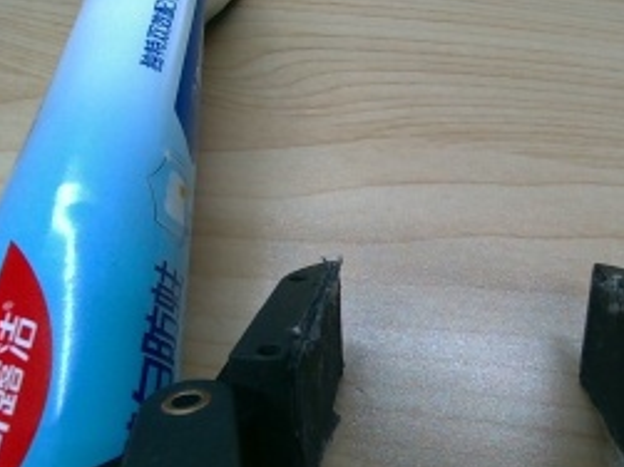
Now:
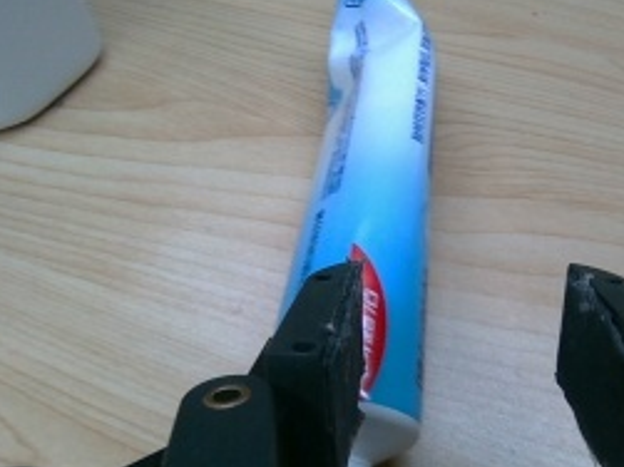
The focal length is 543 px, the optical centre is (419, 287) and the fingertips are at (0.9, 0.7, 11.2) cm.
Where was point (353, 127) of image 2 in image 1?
[64, 61]
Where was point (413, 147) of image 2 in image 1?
[147, 79]
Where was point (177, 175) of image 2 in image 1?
out of view
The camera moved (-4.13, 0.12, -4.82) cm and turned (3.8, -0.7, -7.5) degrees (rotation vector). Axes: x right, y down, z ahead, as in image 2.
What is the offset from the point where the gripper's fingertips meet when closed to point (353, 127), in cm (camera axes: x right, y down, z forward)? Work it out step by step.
Match in image 1: (64, 61)
Lens distortion: small
With the camera's turn undone = (64, 61) rotated by (-3.8, 0.7, 7.5) degrees = (112, 62)
Disparity in x = 112 - 353 = -241 px
Pixels from centre = 112 - 419 = -307 px
Depth = (focal length × move right - pixels from centre × move ahead) / disparity = (543 × (-4.13) - (-307) × (-4.82)) / (-241) = (-2242.59 - 1479.74) / (-241) = -3722.33 / (-241) = 15.4 cm
Right of the camera = (x - centre x) × depth / focal length = (353 - 419) × 15.4 / 543 = -1.9 cm
Down from the camera = (y - centre y) × depth / focal length = (127 - 287) × 15.4 / 543 = -4.5 cm
From the fingertips = (right, down, depth) - fingertips = (-1.9, -4.5, 15.4) - (0.9, 0.7, 11.2) = (-2.8, -5.2, 4.2) cm
Would closing now pinch that exact spot? no
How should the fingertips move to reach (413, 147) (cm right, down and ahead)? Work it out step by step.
Match in image 1: (147, 79)
Lens distortion: small
With the camera's turn undone = (147, 79) rotated by (-3.8, 0.7, 7.5) degrees = (188, 88)
Disparity in x = 188 - 413 = -225 px
Pixels from centre = 188 - 419 = -231 px
Depth = (focal length × move right - pixels from centre × move ahead) / disparity = (543 × (-4.13) - (-231) × (-4.82)) / (-225) = (-2242.59 - 1113.42) / (-225) = -3356.01 / (-225) = 14.9 cm
Right of the camera = (x - centre x) × depth / focal length = (413 - 419) × 14.9 / 543 = -0.2 cm
Down from the camera = (y - centre y) × depth / focal length = (147 - 287) × 14.9 / 543 = -3.8 cm
From the fingertips = (right, down, depth) - fingertips = (-0.2, -3.8, 14.9) - (0.9, 0.7, 11.2) = (-1.1, -4.5, 3.7) cm
Would closing now pinch that exact spot? no
